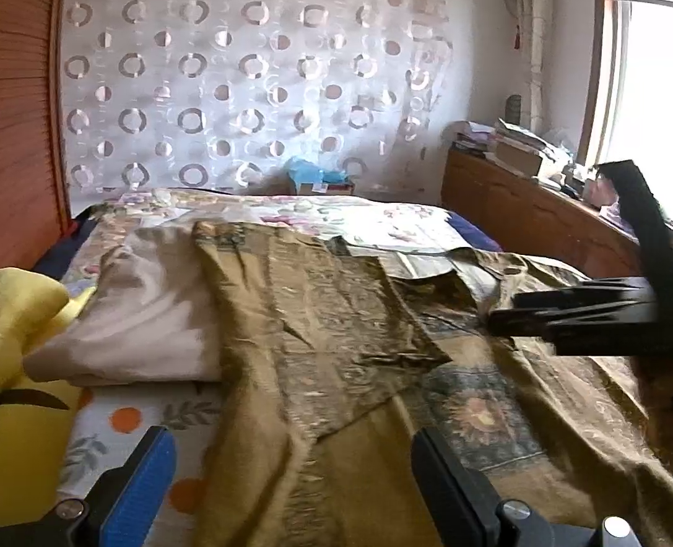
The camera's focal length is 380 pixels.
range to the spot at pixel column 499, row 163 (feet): 6.2
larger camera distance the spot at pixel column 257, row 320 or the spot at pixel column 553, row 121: spot at pixel column 553, row 121
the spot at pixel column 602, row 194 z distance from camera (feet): 4.9
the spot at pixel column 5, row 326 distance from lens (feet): 0.9
